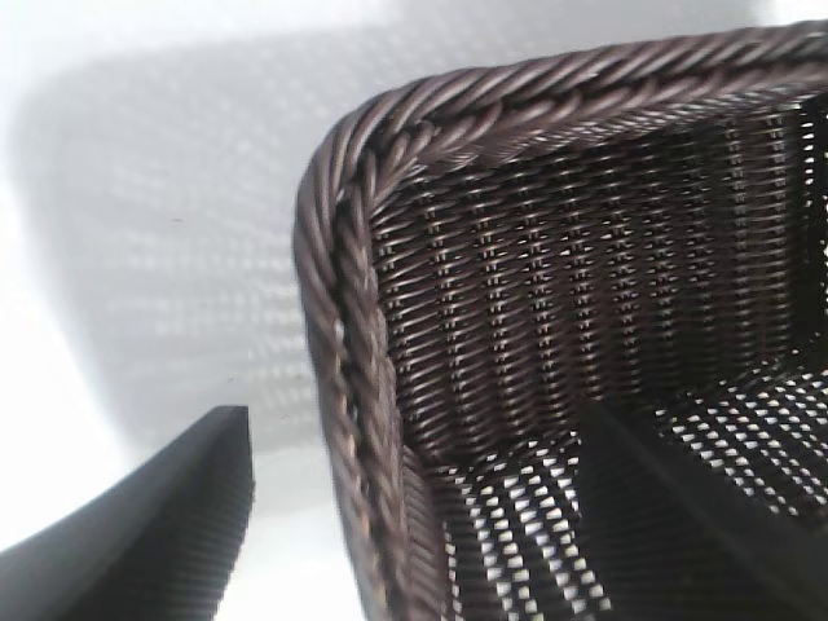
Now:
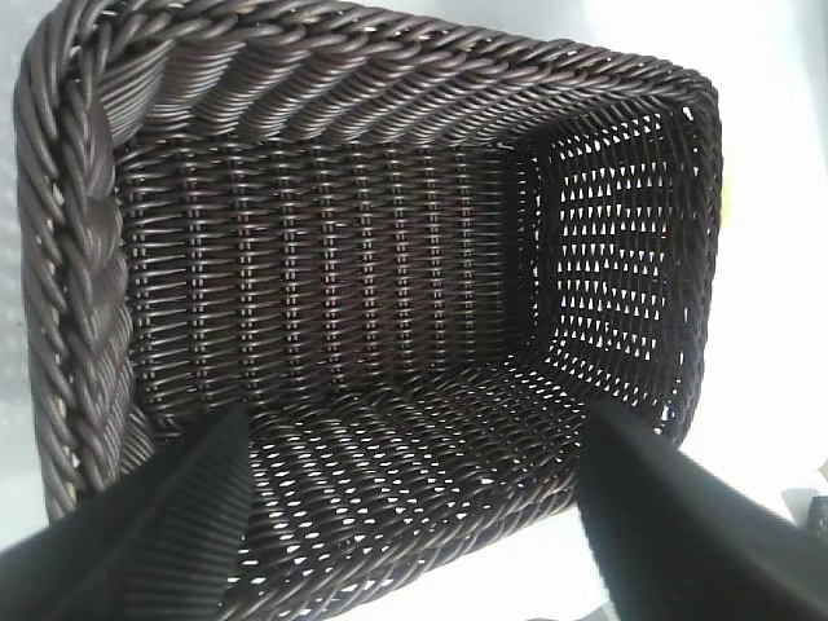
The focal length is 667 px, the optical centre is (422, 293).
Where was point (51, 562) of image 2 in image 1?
on the gripper
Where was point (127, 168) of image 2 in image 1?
[376, 225]
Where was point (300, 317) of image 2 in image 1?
[554, 343]
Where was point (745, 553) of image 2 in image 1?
on the gripper
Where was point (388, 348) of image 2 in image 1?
[650, 364]
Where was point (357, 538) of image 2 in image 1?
hidden
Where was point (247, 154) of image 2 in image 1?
[491, 183]
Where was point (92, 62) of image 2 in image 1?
[361, 197]
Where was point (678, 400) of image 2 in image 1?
out of view
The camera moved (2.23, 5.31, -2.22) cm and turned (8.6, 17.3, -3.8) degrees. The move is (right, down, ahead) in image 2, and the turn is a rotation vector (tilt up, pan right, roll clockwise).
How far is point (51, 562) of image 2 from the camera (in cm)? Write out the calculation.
Same point in image 1: it moves with the camera, so can't triangulate
Depth ≈ 7.0 cm
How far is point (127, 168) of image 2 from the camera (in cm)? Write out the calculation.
Same point in image 1: (376, 225)
Lens distortion: small
Corrected for the turn = (376, 225) rotated by (-8.6, -17.3, 3.8) degrees = (165, 315)
Parallax in y = 315 - 168 = 147 px
Pixels from centre = 315 - 293 = 22 px
Depth = (focal length · move down - pixels from centre · move ahead) / parallax = (667 · 5.31 - 22 · (-2.22)) / 147 = (3541.77 - (-48.84)) / 147 = 3590.61 / 147 = 24.4 cm
